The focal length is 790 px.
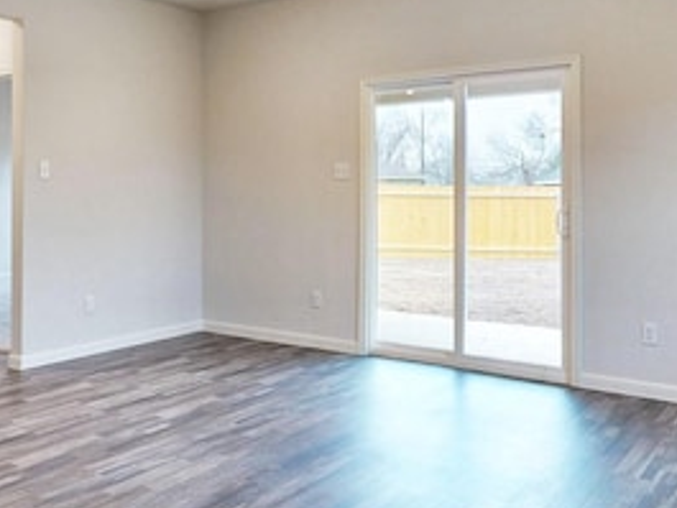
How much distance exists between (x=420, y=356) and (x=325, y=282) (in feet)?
2.93

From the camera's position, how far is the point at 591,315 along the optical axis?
197 inches

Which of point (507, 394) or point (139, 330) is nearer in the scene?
point (507, 394)

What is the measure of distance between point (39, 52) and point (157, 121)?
1.22 m

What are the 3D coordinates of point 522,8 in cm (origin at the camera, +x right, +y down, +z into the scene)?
(115, -157, 508)

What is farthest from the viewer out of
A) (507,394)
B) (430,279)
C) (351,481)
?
(430,279)

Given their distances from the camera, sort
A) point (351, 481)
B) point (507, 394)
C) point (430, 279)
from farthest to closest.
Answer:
point (430, 279) > point (507, 394) > point (351, 481)

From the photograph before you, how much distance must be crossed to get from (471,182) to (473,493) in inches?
102

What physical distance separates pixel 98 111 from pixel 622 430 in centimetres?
393

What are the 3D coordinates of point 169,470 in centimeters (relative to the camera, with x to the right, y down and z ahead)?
(-73, 92, 338)

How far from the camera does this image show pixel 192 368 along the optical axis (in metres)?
5.24

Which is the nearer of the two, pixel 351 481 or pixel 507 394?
pixel 351 481

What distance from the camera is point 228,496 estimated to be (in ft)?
10.3

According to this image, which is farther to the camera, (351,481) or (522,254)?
(522,254)

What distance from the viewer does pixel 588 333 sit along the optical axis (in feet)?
16.5

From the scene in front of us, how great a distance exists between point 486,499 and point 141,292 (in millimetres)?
3550

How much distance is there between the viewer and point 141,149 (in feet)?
19.6

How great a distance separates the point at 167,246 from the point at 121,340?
870 millimetres

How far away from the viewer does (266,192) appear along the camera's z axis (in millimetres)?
6262

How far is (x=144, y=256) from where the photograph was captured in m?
6.04

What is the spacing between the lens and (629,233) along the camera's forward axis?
15.9 feet

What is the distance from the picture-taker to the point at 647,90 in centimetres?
473

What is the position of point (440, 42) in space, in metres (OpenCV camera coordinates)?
(0.68, -1.46, 5.41)
